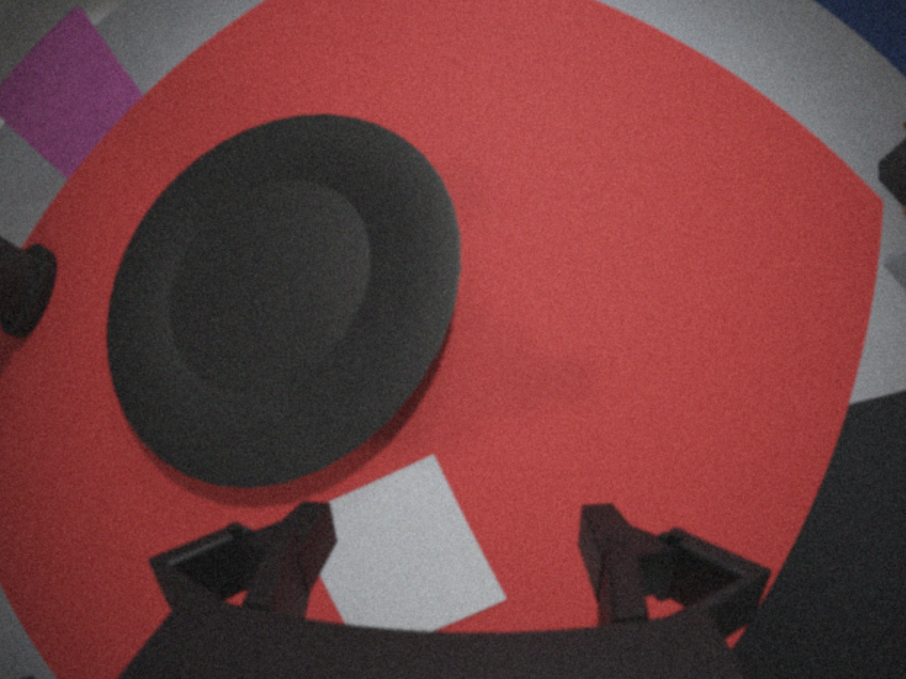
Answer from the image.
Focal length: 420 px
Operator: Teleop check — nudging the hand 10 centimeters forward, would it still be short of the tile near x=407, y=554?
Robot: no
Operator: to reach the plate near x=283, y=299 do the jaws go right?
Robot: no
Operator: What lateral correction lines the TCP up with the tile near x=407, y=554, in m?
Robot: Approximately 0.032 meters left.
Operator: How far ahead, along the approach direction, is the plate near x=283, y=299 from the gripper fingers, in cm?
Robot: 13.0 centimeters or so.
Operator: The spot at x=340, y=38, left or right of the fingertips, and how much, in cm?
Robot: Roughly 12.7 centimeters left for the spot at x=340, y=38.
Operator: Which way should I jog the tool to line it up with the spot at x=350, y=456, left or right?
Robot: Easy: left.
